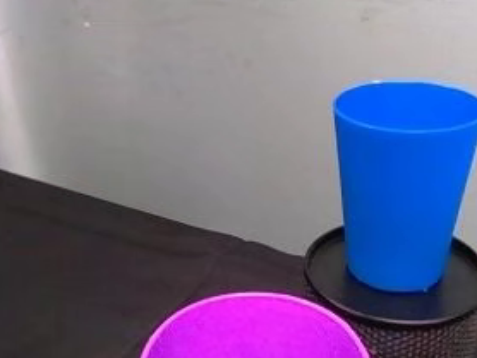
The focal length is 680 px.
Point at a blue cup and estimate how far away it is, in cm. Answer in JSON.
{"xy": [407, 134], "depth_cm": 26.1}
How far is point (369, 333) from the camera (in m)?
0.289
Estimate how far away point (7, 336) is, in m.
0.435
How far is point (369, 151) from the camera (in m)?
0.273
